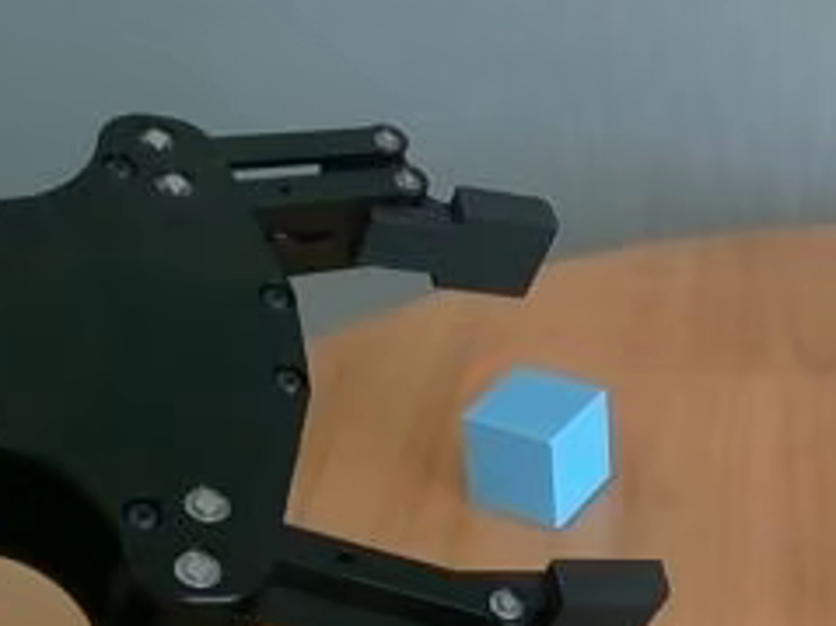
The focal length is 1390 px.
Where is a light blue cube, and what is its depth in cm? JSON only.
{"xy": [540, 424], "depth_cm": 37.7}
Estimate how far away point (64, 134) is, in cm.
86.2
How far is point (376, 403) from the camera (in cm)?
44.4
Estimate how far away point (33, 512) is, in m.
0.178
